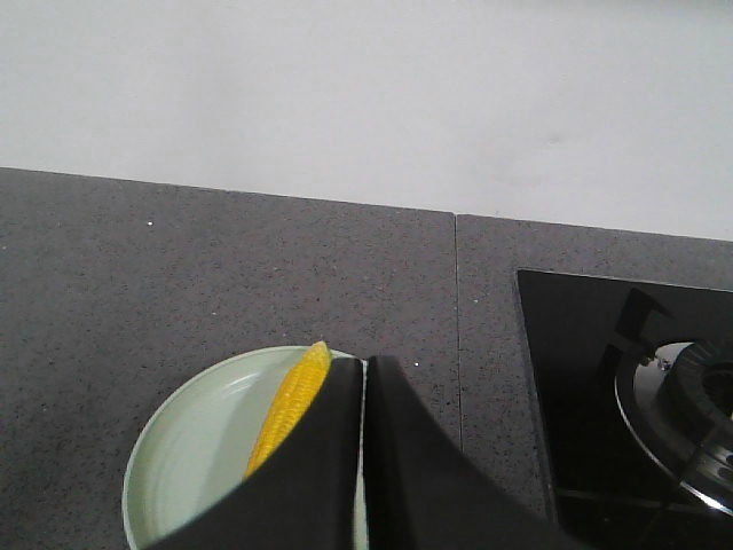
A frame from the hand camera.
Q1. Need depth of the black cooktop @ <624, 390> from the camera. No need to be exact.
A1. That's 0.44 meters.

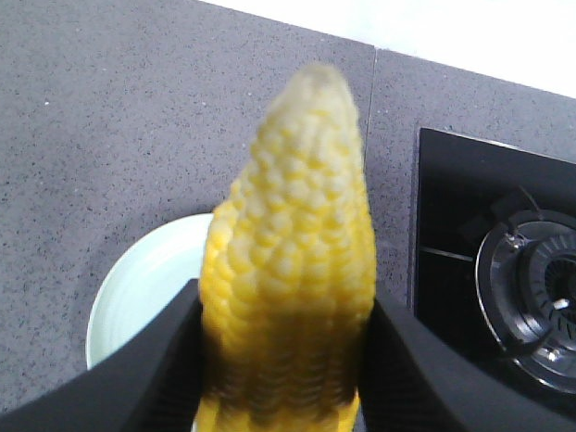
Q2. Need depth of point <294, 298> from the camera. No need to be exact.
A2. That's 0.09 meters.

